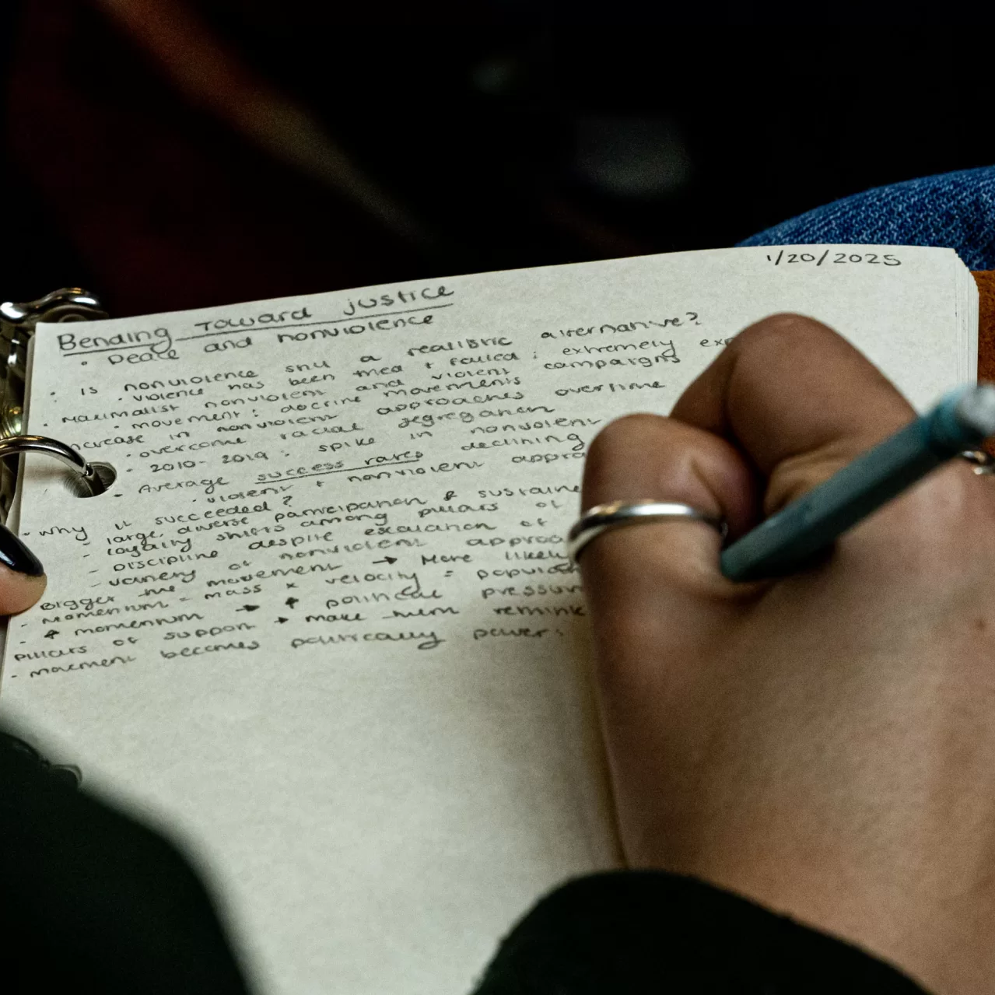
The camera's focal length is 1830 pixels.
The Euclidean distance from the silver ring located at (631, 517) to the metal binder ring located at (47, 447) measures 10.3 centimetres.
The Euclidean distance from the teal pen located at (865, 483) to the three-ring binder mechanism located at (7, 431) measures 15.7 centimetres.
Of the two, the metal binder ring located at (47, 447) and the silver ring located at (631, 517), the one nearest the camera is the silver ring.
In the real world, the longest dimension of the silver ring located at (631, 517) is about 2.0 centimetres.
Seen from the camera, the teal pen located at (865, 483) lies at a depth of 21.6 centimetres.
